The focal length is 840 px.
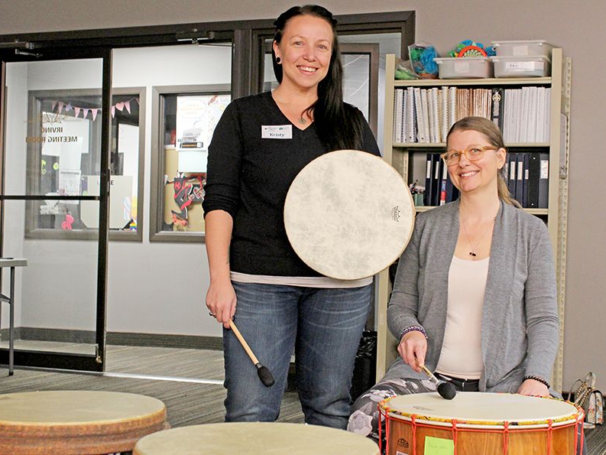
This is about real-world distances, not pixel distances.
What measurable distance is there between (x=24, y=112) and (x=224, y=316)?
13.6 ft

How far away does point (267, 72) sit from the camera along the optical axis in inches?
201

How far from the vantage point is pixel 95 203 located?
5479 mm

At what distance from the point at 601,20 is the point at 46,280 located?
3.78 meters

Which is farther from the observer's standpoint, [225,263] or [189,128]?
[189,128]

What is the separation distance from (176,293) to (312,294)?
492cm

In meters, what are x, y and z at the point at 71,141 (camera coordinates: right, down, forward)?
(-1.53, -0.57, 5.55)

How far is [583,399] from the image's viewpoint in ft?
13.4

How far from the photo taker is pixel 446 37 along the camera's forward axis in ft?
15.3

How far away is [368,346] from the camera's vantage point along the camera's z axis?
14.6ft

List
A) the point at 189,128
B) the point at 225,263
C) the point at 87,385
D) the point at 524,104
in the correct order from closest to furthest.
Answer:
the point at 225,263 < the point at 524,104 < the point at 87,385 < the point at 189,128

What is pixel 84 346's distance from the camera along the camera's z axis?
18.1 ft

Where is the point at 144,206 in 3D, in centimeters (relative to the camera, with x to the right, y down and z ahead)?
(-133, -17, 702)

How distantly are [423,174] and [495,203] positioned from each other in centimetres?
236

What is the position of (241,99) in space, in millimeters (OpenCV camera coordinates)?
(-157, -325, 2137)

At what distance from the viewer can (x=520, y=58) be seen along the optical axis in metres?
4.10

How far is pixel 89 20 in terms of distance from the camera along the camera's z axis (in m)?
5.43

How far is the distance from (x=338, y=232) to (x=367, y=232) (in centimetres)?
7

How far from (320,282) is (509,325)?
0.51 m

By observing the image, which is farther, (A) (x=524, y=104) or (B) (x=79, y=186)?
(B) (x=79, y=186)

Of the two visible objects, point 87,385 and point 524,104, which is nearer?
point 524,104

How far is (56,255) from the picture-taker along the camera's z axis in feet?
18.3

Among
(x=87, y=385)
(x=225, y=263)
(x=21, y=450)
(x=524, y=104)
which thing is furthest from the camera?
(x=87, y=385)
